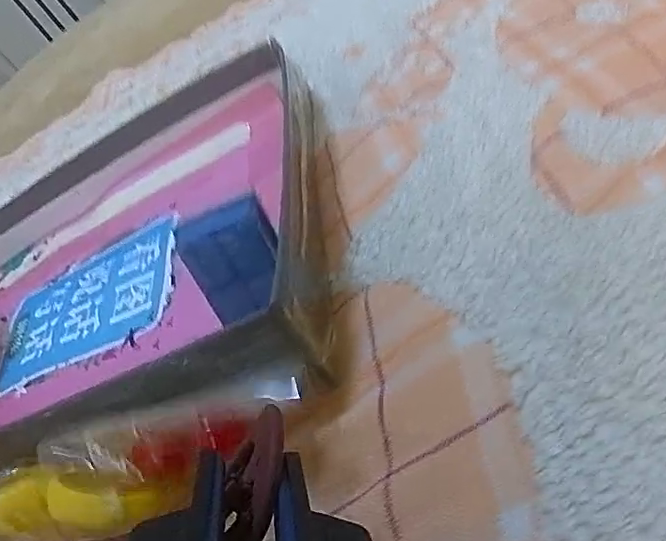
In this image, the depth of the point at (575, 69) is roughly 9.2 inches.
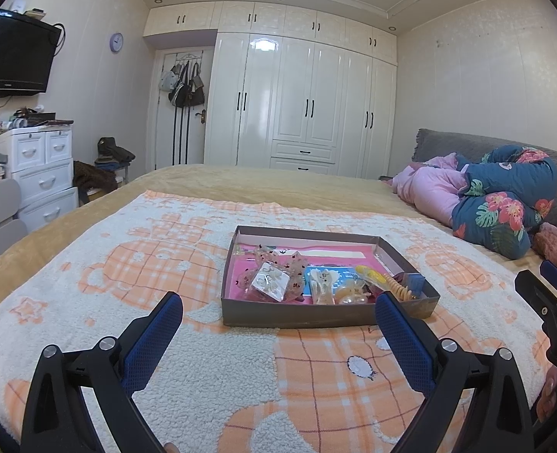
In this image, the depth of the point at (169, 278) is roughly 12.4 inches.
